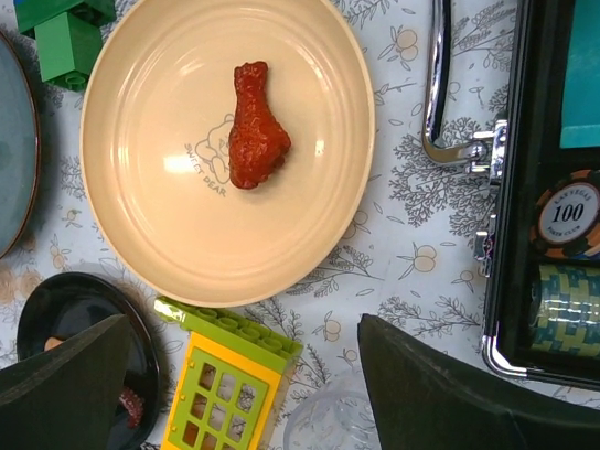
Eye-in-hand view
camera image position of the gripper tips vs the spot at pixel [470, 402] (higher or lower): Higher
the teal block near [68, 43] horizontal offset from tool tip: Left by 5 inches
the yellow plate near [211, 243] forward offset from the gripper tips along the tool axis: 5 inches
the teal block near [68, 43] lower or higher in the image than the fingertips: Higher
